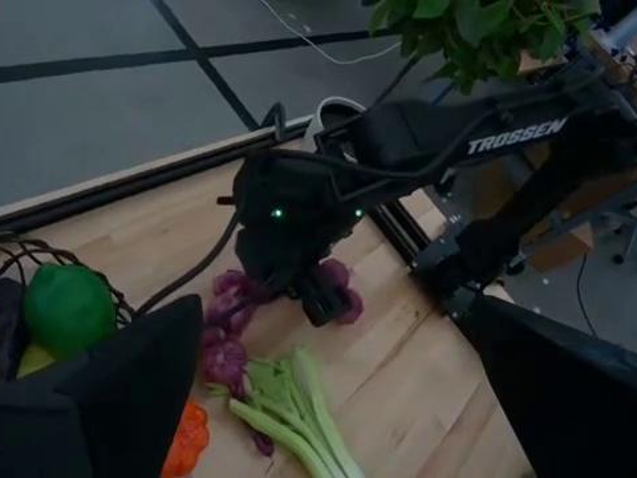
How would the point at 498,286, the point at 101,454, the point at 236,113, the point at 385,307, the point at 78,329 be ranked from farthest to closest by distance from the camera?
the point at 236,113, the point at 498,286, the point at 385,307, the point at 78,329, the point at 101,454

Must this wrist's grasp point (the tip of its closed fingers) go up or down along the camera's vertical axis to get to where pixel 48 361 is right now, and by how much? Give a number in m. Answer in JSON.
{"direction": "down", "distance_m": 0.081}

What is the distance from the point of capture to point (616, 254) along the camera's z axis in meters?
3.155

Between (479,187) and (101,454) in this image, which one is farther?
(479,187)

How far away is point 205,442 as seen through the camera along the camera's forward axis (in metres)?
0.411

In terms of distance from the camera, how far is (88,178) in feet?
4.550

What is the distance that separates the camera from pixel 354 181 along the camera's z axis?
35.5 cm

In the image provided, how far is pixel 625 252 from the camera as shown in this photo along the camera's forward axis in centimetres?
318.3

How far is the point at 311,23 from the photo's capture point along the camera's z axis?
9.247 ft

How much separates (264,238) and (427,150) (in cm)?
16.4

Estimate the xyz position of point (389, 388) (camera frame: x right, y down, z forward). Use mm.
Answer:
(102, 216, 623)

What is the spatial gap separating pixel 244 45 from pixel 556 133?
221.7 cm

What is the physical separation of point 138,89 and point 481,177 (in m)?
1.938

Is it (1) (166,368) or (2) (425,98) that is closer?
(1) (166,368)

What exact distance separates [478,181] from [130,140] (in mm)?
1970

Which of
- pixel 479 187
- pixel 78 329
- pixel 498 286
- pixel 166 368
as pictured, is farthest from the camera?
pixel 479 187

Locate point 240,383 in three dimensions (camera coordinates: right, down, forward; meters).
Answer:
(-0.091, 0.168, 0.496)

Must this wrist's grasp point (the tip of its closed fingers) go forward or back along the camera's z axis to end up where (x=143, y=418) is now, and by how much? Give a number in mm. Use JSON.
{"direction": "back", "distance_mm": 36}

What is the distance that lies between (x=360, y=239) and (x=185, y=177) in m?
0.310

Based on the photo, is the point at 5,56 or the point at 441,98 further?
the point at 441,98

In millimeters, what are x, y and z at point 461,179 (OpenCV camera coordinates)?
(860, -357, 2627)

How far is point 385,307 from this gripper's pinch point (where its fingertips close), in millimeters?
605

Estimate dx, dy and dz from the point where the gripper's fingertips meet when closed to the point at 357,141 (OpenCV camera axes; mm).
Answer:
(27, -104, 263)

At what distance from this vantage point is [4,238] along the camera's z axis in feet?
1.217

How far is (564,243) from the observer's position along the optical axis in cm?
237.7

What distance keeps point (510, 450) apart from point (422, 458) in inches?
7.46

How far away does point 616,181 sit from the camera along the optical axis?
2148 millimetres
